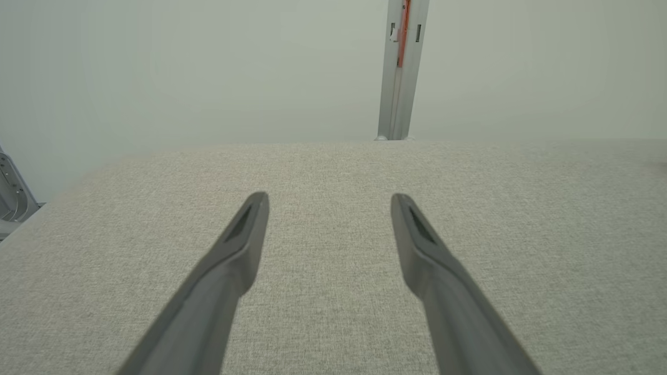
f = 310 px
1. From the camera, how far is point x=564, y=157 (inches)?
Depth: 16.6 in.
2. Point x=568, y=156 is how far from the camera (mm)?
425 mm or so.
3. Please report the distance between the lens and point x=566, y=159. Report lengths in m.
It's about 0.413 m away.
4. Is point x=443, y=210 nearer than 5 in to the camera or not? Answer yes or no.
No.
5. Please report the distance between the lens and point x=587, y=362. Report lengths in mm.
That's 189 mm.
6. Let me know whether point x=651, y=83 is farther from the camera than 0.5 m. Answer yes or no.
Yes.
